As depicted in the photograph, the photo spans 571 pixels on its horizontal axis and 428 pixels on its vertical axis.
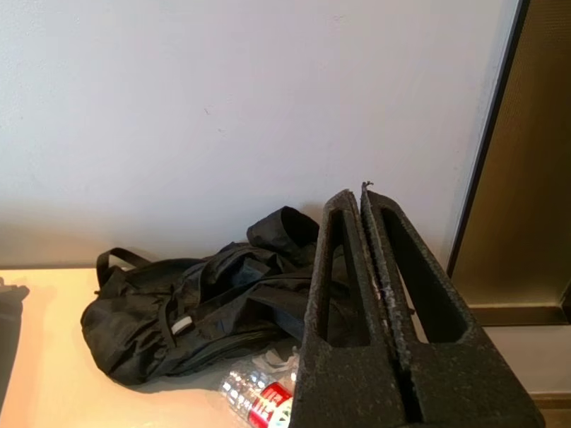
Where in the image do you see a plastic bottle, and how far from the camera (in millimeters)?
(259, 400), 583 millimeters

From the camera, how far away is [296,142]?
2.095 ft

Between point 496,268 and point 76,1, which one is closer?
point 76,1

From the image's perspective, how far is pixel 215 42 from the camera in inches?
21.36

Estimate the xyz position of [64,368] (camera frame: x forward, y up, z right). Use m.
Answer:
(0.712, -0.243, -0.346)

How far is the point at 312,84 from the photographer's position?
573 millimetres

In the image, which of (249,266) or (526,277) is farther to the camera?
(526,277)

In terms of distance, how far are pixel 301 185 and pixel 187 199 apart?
0.185 meters

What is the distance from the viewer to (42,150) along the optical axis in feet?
2.211

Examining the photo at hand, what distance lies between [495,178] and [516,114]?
0.380 ft

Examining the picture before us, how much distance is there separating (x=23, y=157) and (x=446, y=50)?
610 mm

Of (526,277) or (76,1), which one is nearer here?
(76,1)

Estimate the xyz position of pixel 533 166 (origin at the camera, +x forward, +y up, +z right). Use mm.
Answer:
(653, 69, 363)

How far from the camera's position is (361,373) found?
0.077 metres

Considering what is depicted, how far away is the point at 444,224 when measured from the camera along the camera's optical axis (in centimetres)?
73.8

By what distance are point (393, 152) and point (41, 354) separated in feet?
2.090

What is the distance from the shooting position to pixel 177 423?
638 millimetres

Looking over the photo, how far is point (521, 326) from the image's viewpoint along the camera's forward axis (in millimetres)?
973
